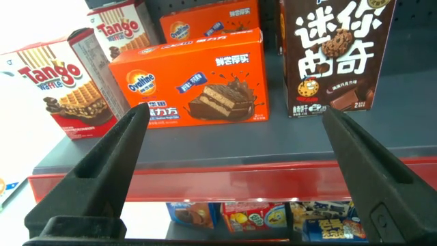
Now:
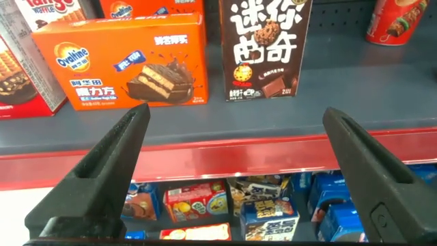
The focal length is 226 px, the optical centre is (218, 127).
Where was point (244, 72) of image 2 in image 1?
[310, 86]
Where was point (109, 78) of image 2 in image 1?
[173, 100]
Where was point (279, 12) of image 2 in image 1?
[353, 20]
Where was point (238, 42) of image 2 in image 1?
[303, 56]
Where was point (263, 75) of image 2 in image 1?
[332, 89]
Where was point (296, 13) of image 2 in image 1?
[374, 18]
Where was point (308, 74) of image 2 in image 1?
[384, 81]
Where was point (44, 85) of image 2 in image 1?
[117, 108]
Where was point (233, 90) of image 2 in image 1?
[297, 106]
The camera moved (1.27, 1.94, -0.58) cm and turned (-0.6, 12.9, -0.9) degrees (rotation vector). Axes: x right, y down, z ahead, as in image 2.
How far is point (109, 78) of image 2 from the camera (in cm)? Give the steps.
Match in image 1: (173, 100)
Lens distortion: small
Without the rotation = (173, 100) rotated by (0.6, -12.9, 0.9) degrees = (117, 94)
Disparity in y = 94 − 78 = 16 px
Pixels from centre = 94 − 127 = -33 px
Depth = (focal length × move down − pixels from centre × move ahead) ÷ disparity = (226 × 1.94 − (-33) × (-0.58)) ÷ 16 = (438.44 − 19.14) ÷ 16 = 419.3 ÷ 16 = 26.2 cm
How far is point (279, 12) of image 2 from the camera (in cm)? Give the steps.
Match in image 1: (353, 20)
Lens distortion: small
Without the rotation = (353, 20) rotated by (0.6, -12.9, 0.9) degrees = (293, 29)
Disparity in y = 29 − 12 = 17 px
Pixels from centre = 29 − 127 = -98 px
Depth = (focal length × move down − pixels from centre × move ahead) ÷ disparity = (226 × 1.94 − (-98) × (-0.58)) ÷ 17 = (438.44 − 56.84) ÷ 17 = 381.6 ÷ 17 = 22.4 cm
